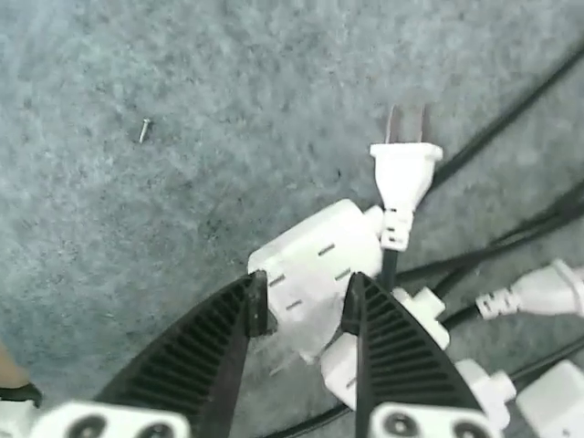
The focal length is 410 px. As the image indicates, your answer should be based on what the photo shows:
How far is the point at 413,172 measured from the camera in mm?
145

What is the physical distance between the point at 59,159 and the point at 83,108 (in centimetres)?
2.1

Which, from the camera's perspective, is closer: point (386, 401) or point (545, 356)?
point (386, 401)

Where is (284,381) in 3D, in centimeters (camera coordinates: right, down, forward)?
(-0.7, 7.1, 18.1)

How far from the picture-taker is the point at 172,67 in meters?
0.146

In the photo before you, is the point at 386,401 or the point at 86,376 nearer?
the point at 386,401

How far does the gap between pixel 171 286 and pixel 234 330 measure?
0.070 m

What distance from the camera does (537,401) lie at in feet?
0.566

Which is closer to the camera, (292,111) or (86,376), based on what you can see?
(292,111)

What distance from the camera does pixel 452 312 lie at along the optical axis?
0.175 m

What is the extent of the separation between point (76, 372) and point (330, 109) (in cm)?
15.2

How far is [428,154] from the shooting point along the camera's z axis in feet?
0.471

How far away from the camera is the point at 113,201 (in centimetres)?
15.6

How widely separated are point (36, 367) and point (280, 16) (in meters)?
0.172

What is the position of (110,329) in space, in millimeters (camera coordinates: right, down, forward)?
(-78, 46, 171)

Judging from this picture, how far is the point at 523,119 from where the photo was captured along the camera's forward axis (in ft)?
0.507

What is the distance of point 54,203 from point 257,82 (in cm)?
8.9

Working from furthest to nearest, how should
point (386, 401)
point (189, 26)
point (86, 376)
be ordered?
point (86, 376) → point (189, 26) → point (386, 401)

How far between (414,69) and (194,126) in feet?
0.270

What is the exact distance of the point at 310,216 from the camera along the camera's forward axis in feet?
0.509

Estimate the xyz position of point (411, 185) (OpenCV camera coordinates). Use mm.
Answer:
(39, -12, 146)

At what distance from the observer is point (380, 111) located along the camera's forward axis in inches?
5.99

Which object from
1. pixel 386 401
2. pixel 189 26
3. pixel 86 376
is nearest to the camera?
pixel 386 401
